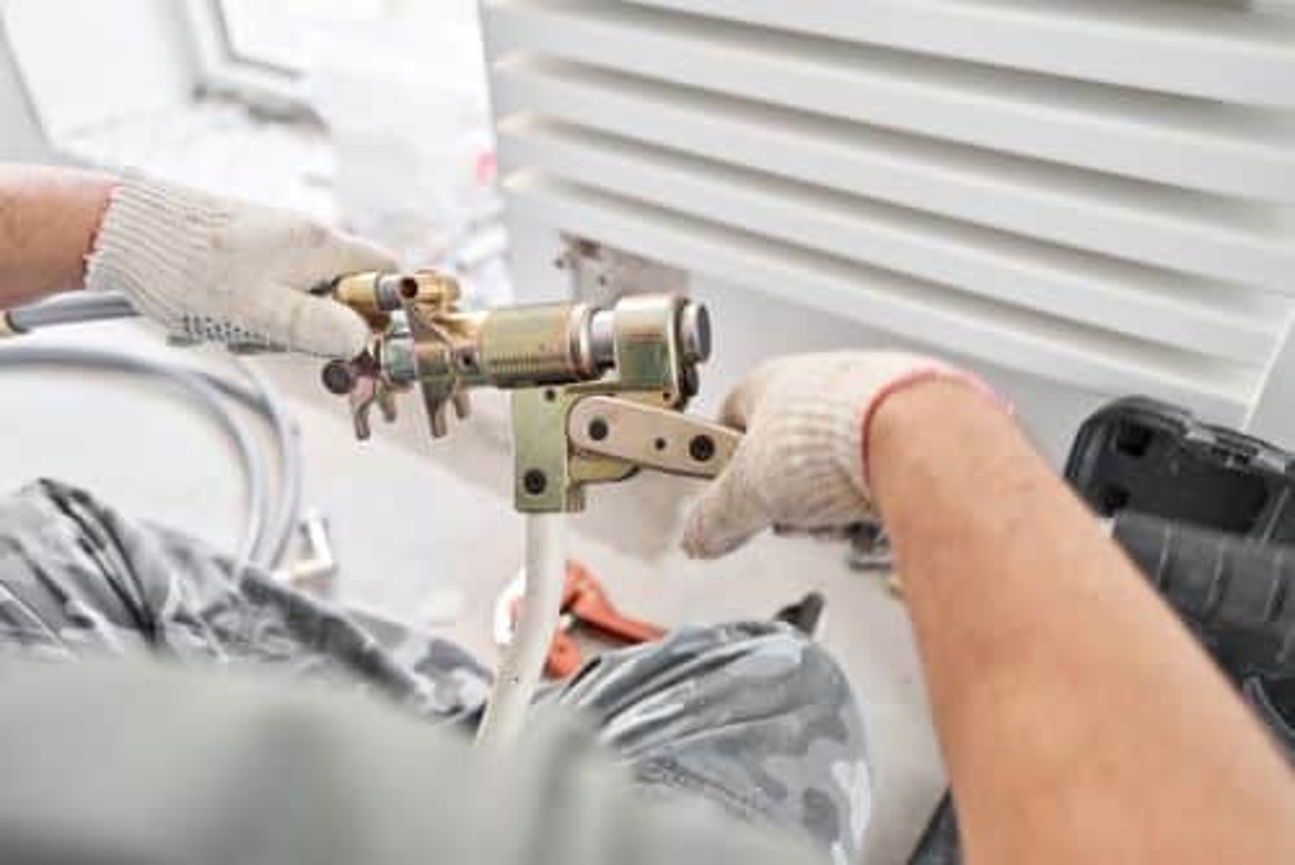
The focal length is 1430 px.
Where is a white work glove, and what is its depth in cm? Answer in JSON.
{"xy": [229, 270], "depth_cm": 82.8}
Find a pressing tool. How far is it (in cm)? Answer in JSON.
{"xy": [550, 379], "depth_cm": 75.2}
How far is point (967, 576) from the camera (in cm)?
62.3
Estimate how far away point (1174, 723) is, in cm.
53.8
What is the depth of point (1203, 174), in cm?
86.2
